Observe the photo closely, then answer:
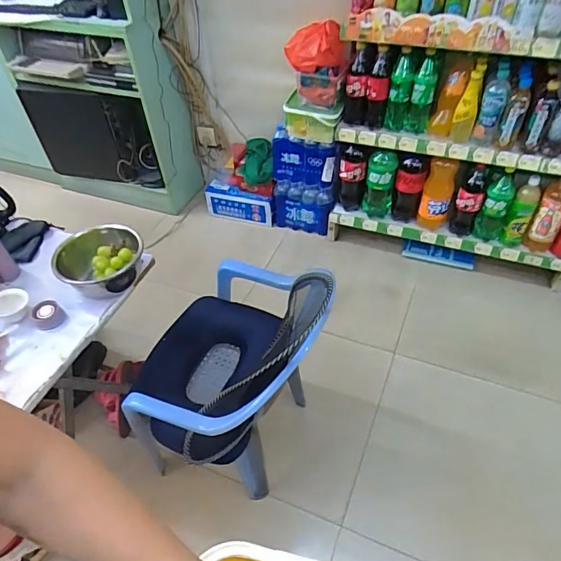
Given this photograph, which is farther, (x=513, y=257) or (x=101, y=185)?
(x=101, y=185)

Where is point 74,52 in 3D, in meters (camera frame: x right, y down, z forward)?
(-0.782, -0.863, 1.710)

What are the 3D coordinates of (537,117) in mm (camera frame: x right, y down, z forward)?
(747, -473, 1314)

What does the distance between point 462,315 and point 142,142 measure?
149.6 centimetres

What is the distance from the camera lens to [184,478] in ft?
4.051

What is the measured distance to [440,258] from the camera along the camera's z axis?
5.901ft

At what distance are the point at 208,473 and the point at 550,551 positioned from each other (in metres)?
0.903

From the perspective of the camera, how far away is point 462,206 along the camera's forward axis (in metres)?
1.603

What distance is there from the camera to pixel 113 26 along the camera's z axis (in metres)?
1.473

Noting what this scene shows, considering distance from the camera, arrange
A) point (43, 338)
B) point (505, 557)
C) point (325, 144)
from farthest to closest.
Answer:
point (325, 144) > point (505, 557) > point (43, 338)

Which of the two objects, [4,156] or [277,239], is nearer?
[277,239]

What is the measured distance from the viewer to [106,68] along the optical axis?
166.4 centimetres

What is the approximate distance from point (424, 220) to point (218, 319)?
92.5cm

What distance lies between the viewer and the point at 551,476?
3.806ft

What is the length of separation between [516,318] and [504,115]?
69.1 cm

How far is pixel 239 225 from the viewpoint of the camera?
6.625ft

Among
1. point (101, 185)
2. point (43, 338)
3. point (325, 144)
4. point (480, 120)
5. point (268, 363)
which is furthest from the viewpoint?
point (101, 185)

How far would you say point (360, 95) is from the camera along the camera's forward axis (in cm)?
147.4

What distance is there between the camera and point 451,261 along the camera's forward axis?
179.4cm

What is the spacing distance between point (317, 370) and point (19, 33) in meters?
1.752

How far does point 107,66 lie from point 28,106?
1.663 ft

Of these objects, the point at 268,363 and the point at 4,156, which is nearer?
the point at 268,363

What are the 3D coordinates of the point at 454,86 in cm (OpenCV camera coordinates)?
(53.1, -59.0, 138.5)
